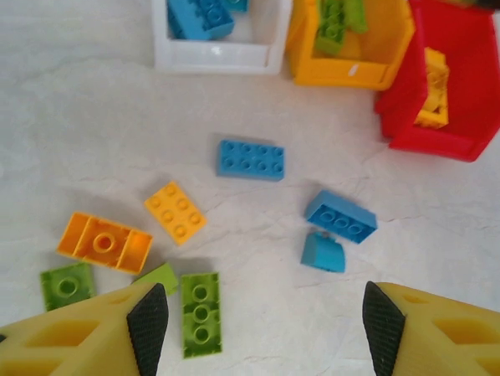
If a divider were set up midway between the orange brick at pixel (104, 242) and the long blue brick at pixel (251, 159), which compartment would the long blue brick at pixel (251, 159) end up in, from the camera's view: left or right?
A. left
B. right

B

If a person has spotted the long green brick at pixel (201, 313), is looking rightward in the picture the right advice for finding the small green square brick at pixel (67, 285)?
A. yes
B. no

B

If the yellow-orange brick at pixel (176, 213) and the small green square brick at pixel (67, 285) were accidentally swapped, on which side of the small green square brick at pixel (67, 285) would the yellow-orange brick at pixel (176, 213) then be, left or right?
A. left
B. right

A

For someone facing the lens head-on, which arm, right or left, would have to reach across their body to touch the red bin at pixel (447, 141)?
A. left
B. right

B

